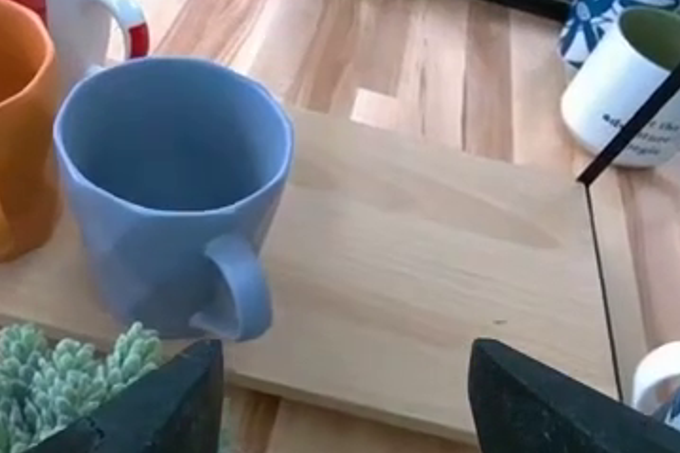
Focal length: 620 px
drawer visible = NO
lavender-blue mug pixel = <171, 181>
